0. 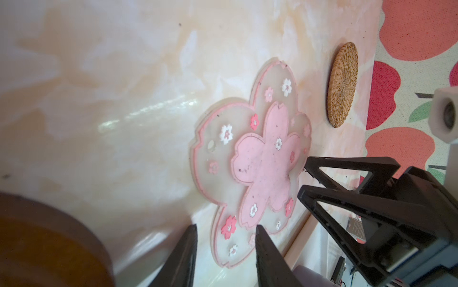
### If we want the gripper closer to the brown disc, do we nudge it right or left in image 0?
Right.

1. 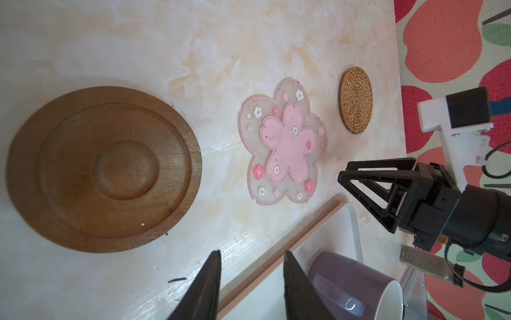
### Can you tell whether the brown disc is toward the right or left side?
Left.

